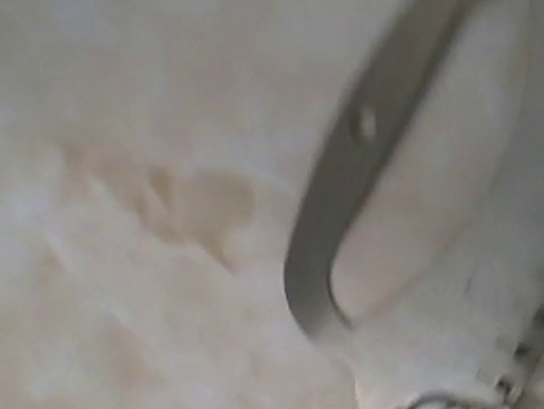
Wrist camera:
### Which one is closer to the lens, the point at (228, 193) or the point at (460, 323), in this image? Reply in plain English.
The point at (460, 323) is closest.

### From the camera, how far is the point at (260, 121)? Reply in plain English.
Its depth is about 0.237 m.

### What is the true 3D distance from the point at (260, 121) to the faint brown stain at (191, 203)? Reply in plain English.
It's about 0.033 m.

### How far apart, point to point, are the point at (460, 323) and the point at (228, 193)? Reply in plain English.
~0.082 m

### How far is the point at (283, 287) from me, looking through this camera? Reply in plain English.
About 0.222 m.

### Give me the range from the camera to the faint brown stain at (191, 203). Reply in plain English.
Approximately 0.240 m.

